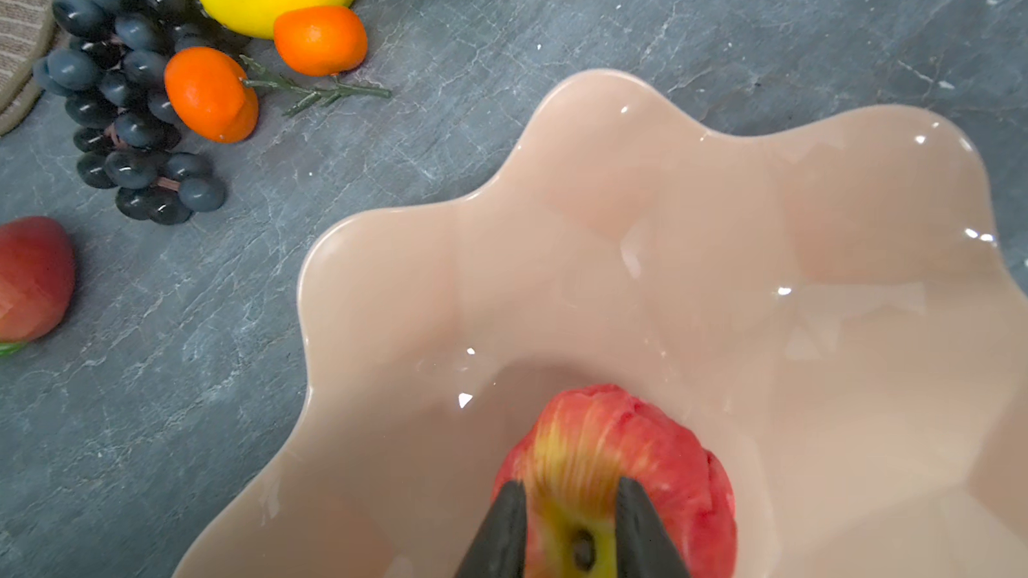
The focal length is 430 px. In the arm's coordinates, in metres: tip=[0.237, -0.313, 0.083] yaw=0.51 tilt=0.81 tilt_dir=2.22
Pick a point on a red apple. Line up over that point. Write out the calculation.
Red apple: at (661, 446)
Spot straight below the gripper: (572, 496)
Offset right in the image ≈ 0.021 m
Offset up in the image ≈ 0.010 m
Image right, in the arm's axes = (cos(yaw), sin(yaw)) = (cos(0.51), sin(0.51)) = (0.873, 0.488)
Image up, in the arm's axes = (-sin(yaw), cos(yaw)) = (-0.488, 0.873)
Move = offset right × image right + offset up × image up = 0.021 × (0.873, 0.488) + 0.010 × (-0.488, 0.873) = (0.013, 0.019) m
Goal = tip + move = (0.237, -0.313) + (0.013, 0.019) = (0.250, -0.294) m
Distance to move = √(0.013² + 0.019²) = 0.023 m
Lined up to begin with (within 0.02 m)? 0.023 ≥ 0.02, so no
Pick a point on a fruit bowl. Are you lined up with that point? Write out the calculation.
Fruit bowl: at (829, 258)
Spot straight below the gripper: (572, 496)
Offset right in the image ≈ 0.080 m
Offset up in the image ≈ 0.061 m
Image right, in the arm's axes = (cos(yaw), sin(yaw)) = (cos(0.51), sin(0.51)) = (0.873, 0.488)
Image up, in the arm's axes = (-sin(yaw), cos(yaw)) = (-0.488, 0.873)
Move = offset right × image right + offset up × image up = 0.080 × (0.873, 0.488) + 0.061 × (-0.488, 0.873) = (0.040, 0.092) m
Goal = tip + move = (0.237, -0.313) + (0.040, 0.092) = (0.277, -0.221) m
Distance to move = √(0.040² + 0.092²) = 0.100 m
Lined up (within 0.02 m)? 0.100 ≥ 0.02, so no
